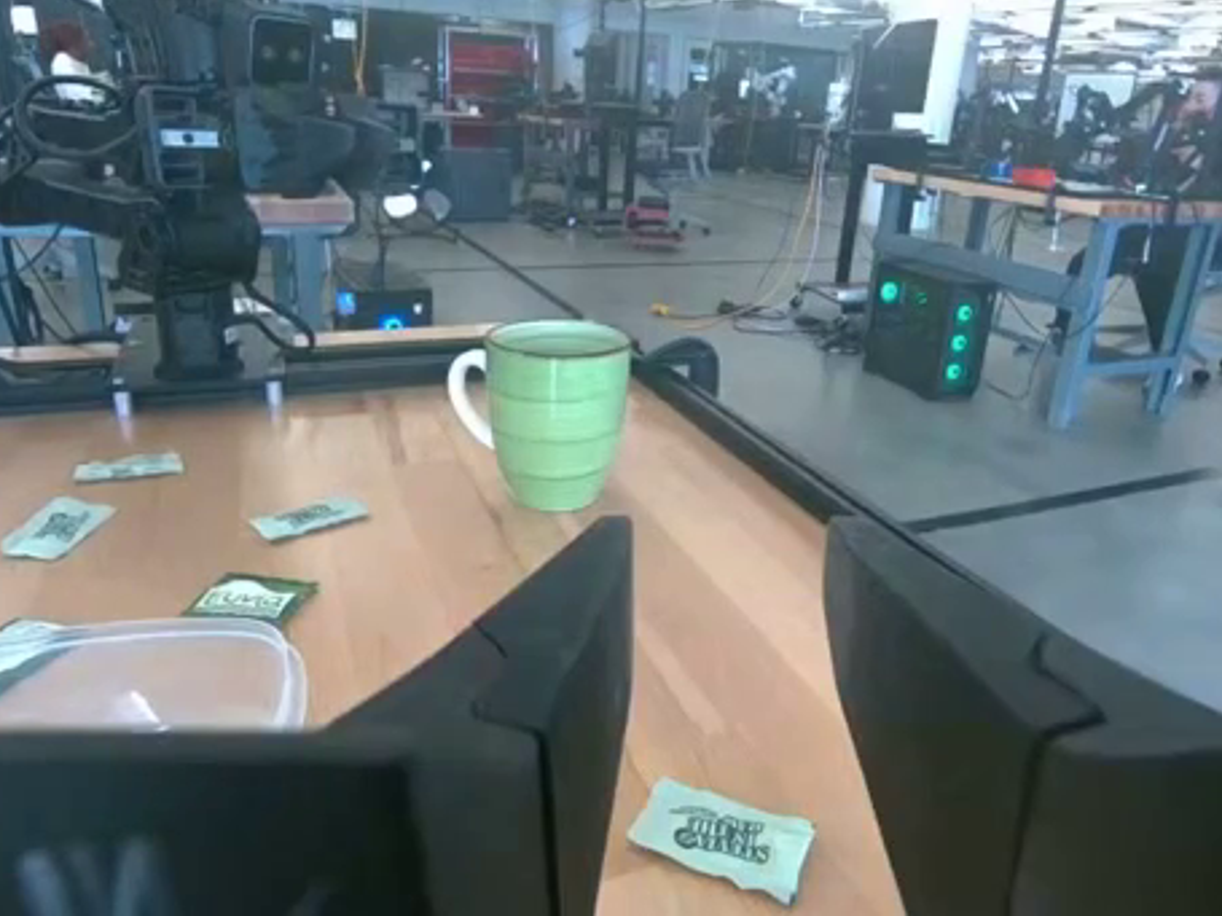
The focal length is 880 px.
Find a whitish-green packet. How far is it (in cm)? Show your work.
Location: (739, 844)
Opposite edges: (642, 814), (801, 864)
Size in pixels = √((801 − 642)² + (864 − 814)²) = 167 px
True size ≈ 5.8 cm
Distance from the camera = focal length × true size ÷ size in pixels = 880 × 5.8 ÷ 167 = 30.6 cm
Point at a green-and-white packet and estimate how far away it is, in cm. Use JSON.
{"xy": [71, 517], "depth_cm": 49.7}
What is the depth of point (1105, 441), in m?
3.20
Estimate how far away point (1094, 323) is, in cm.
315.8
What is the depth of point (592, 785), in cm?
7.8
